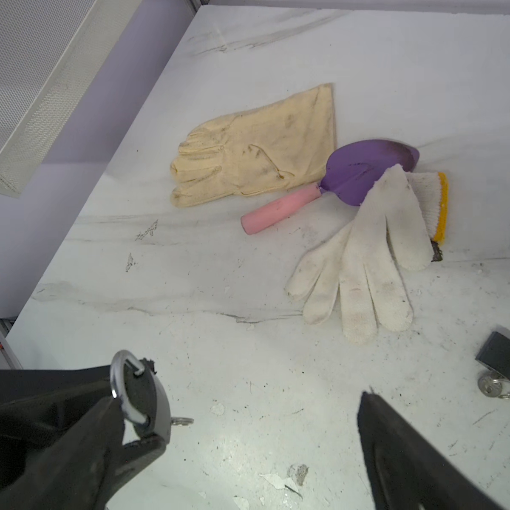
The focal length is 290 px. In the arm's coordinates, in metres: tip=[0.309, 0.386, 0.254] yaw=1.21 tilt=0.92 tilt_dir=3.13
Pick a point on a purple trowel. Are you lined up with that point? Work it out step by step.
Purple trowel: pixel (358, 163)
Where the gripper would land if lowered straight down: (328, 380)
Gap right in the image ≈ 0.062 m
Gap up in the image ≈ 0.207 m
Image right, in the arm's axes = (cos(yaw), sin(yaw)) = (cos(1.21), sin(1.21)) = (0.353, 0.936)
Image up, in the arm's axes = (-sin(yaw), cos(yaw)) = (-0.936, 0.353)
Move = gap right * image right + gap up * image up = 0.062 * (0.353, 0.936) + 0.207 * (-0.936, 0.353) = (-0.172, 0.131) m
Target = tip + move = (0.309, 0.386) + (-0.172, 0.131) = (0.137, 0.517) m
Length of the move = sqrt((-0.172)^2 + 0.131^2) = 0.216 m
Lined up (within 0.02 m)? 0.216 >= 0.02, so no
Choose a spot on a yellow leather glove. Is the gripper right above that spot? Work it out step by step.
Yellow leather glove: pixel (256, 151)
Where the gripper would land if lowered straight down: (328, 380)
Gap right in the image ≈ -0.061 m
Gap up in the image ≈ 0.274 m
Image right, in the arm's axes = (cos(yaw), sin(yaw)) = (cos(1.21), sin(1.21)) = (0.353, 0.936)
Image up, in the arm's axes = (-sin(yaw), cos(yaw)) = (-0.936, 0.353)
Move = gap right * image right + gap up * image up = -0.061 * (0.353, 0.936) + 0.274 * (-0.936, 0.353) = (-0.278, 0.040) m
Target = tip + move = (0.309, 0.386) + (-0.278, 0.040) = (0.031, 0.426) m
Length of the move = sqrt((-0.278)^2 + 0.040^2) = 0.281 m
Lined up (within 0.02 m)? 0.281 >= 0.02, so no
